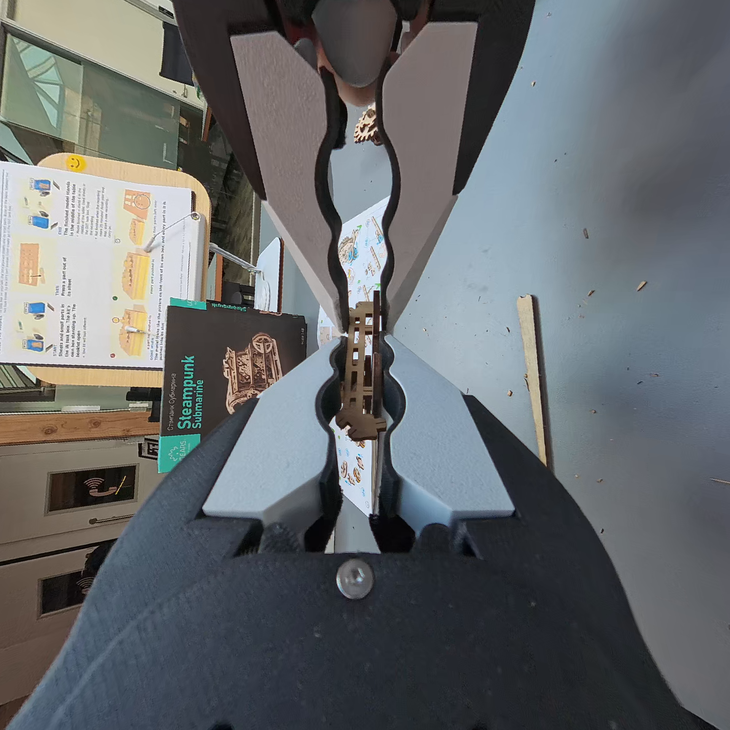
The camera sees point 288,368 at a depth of 42.3 cm.
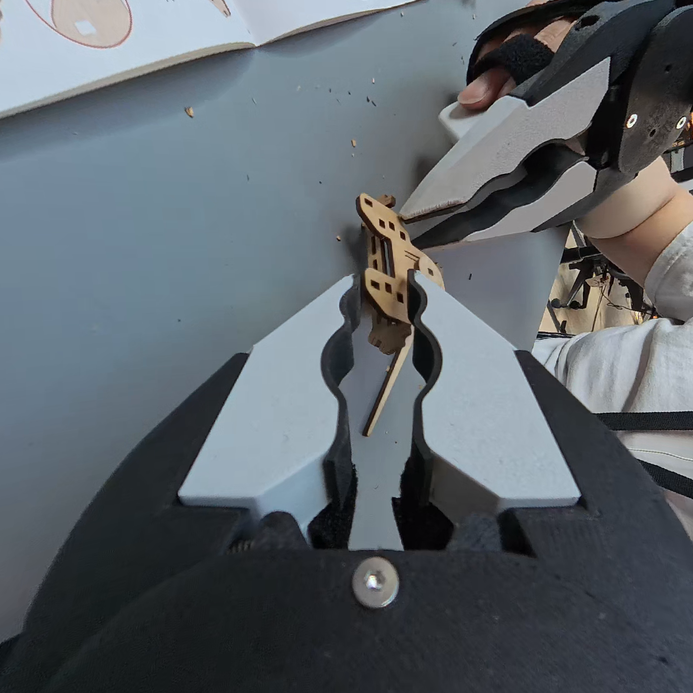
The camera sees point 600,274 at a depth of 255.6 cm.
